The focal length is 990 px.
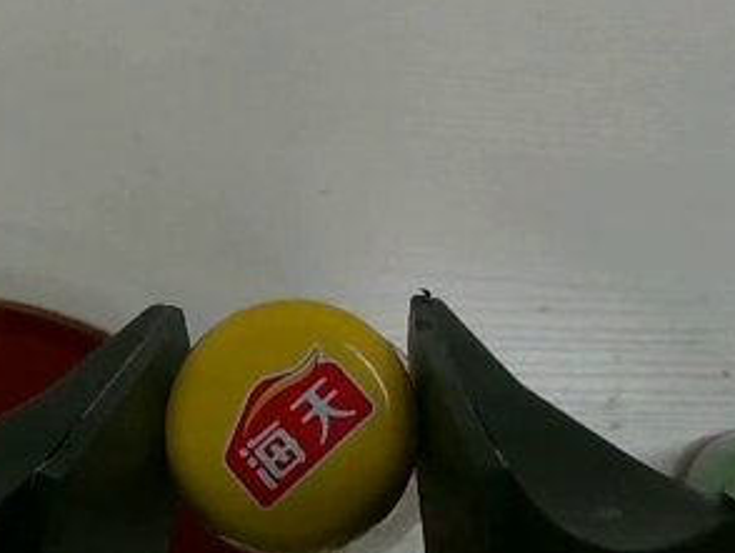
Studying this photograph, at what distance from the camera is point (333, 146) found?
0.38 m

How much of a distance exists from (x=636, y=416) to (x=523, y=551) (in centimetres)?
32.1

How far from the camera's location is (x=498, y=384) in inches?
4.25

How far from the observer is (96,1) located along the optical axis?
391 millimetres

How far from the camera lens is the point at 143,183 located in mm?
375

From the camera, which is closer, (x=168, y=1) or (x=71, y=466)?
(x=71, y=466)

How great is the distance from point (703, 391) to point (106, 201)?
23.4cm

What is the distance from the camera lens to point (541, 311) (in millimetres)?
372

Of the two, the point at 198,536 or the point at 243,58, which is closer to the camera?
the point at 198,536

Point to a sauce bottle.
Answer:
(288, 436)

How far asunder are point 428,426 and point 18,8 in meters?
0.34

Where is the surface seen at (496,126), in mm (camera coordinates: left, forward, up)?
(-51, 388, 60)

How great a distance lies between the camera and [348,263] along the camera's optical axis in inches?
14.65

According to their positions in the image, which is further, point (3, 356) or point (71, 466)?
point (3, 356)

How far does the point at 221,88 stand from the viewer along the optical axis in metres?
0.39

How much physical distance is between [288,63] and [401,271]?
3.76 inches

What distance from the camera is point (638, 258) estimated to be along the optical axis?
37.9 cm

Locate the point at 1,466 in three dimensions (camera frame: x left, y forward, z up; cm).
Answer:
(3.2, 8.6, -1.7)
